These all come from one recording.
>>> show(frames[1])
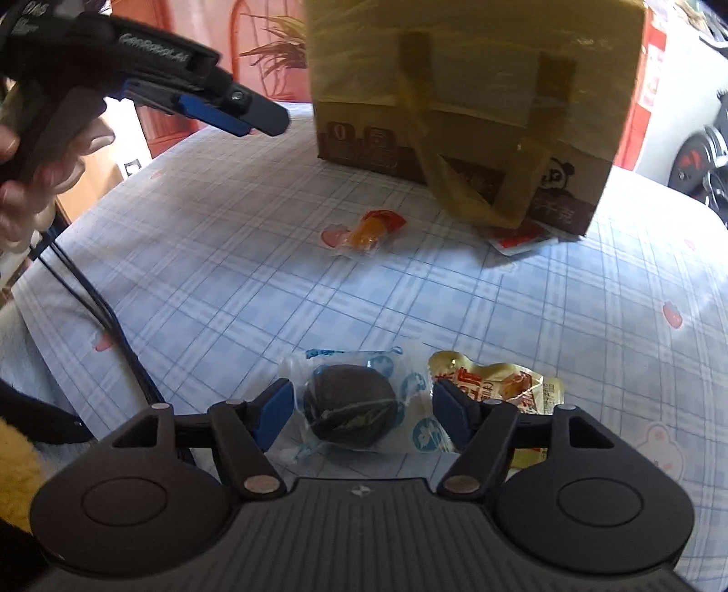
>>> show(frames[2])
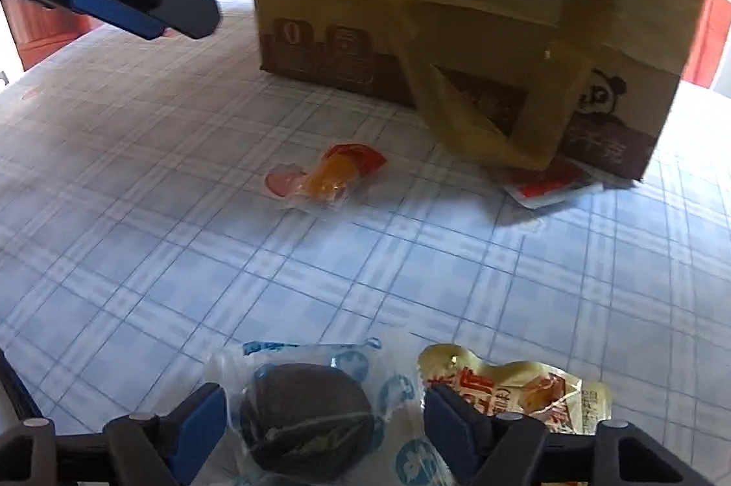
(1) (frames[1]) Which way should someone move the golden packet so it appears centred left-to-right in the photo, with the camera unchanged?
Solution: left
